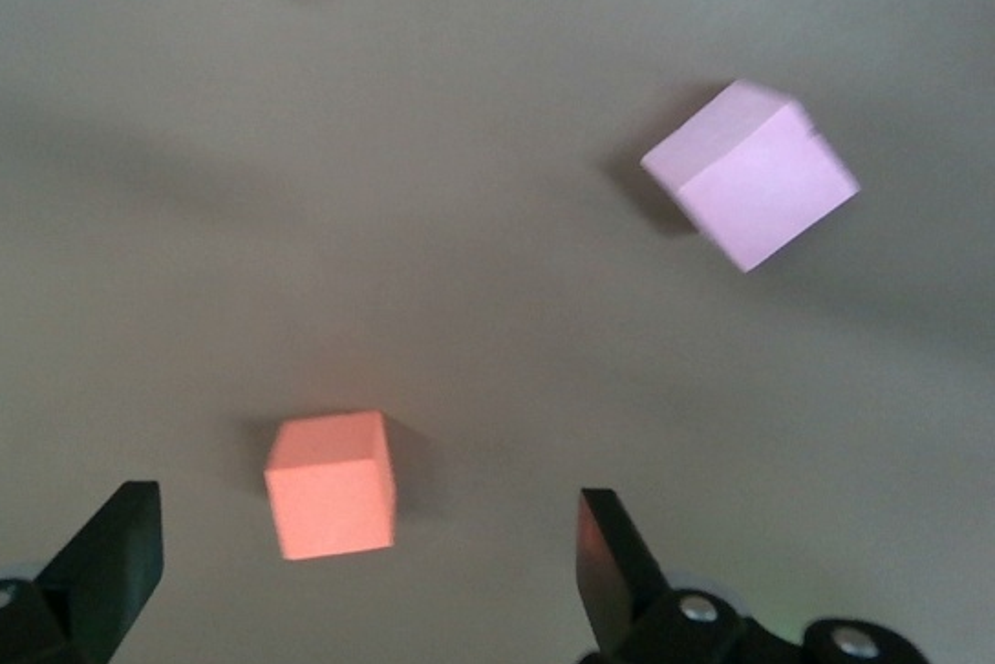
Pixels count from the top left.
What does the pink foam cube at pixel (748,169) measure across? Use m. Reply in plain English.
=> I'd say 0.067 m.
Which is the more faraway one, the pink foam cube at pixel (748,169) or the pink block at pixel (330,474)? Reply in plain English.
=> The pink block is the more distant one.
